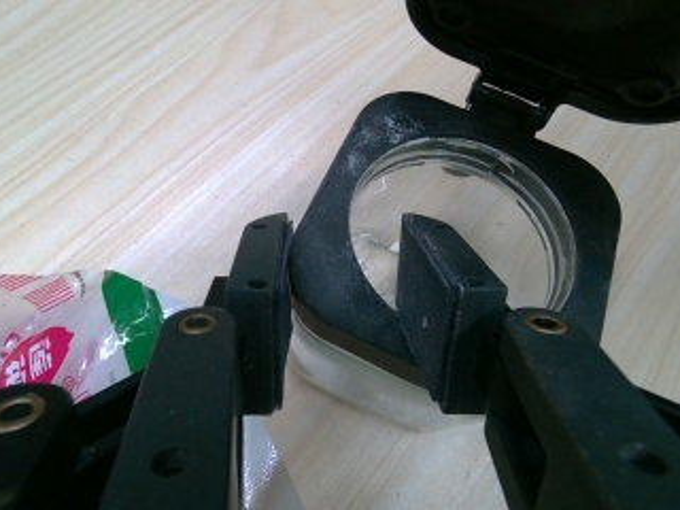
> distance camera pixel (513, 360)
Estimated at 6.9 cm.
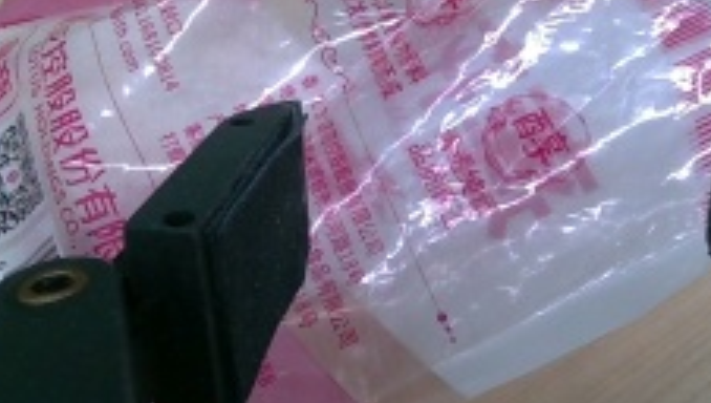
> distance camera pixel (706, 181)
Estimated at 11.4 cm.
